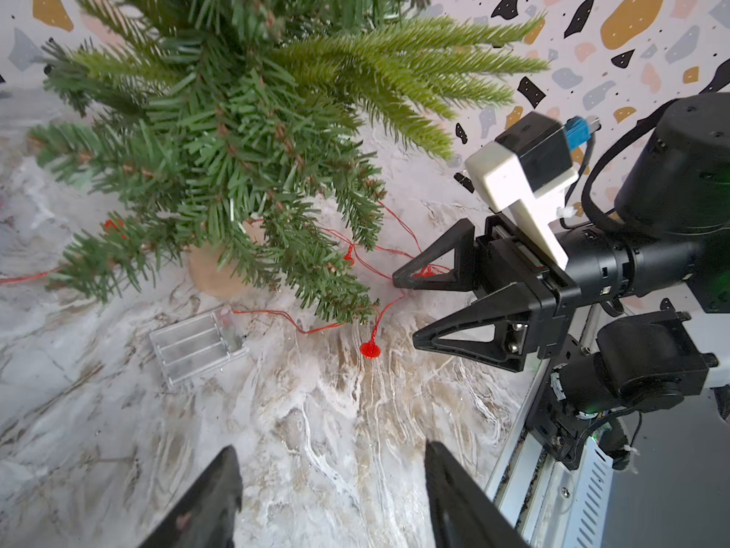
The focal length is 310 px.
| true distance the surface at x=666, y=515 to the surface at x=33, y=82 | 39.1 inches |
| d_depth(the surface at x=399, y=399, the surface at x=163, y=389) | 3.5 inches |
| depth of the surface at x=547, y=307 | 7.8 inches |
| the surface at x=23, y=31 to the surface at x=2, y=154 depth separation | 1.9 inches |
